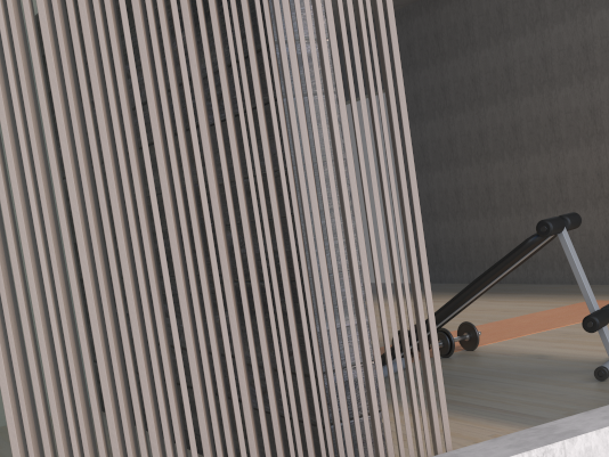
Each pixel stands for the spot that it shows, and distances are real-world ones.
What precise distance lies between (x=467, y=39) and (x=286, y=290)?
7214 mm

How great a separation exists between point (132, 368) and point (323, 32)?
37.1 inches

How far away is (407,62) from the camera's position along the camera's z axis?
10198 millimetres

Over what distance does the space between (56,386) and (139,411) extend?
0.19 metres

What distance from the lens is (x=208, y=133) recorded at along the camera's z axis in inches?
94.6

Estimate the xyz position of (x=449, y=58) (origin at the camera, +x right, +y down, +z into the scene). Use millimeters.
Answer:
(1366, -1588, 9546)

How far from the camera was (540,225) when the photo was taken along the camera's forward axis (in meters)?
4.53

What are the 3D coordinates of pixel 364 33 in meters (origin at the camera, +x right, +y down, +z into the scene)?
(0.15, -0.49, 2.59)

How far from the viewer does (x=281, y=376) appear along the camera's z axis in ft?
8.02

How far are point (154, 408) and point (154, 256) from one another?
35cm

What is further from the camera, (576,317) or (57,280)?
(576,317)

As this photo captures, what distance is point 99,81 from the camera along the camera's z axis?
2.30 meters

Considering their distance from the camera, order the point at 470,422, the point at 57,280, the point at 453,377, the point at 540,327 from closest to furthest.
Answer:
1. the point at 57,280
2. the point at 470,422
3. the point at 453,377
4. the point at 540,327

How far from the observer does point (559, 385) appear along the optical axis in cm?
446

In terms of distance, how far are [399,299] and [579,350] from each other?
2.96 metres

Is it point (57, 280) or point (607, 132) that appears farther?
point (607, 132)

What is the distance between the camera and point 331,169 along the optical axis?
2.53 m

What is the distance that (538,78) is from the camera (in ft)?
27.7

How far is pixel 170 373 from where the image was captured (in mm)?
2333

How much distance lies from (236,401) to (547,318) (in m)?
4.56

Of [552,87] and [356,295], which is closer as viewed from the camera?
[356,295]

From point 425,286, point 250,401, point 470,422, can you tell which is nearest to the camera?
point 250,401

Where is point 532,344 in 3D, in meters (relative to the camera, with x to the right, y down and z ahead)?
(1.30, 0.66, 5.67)
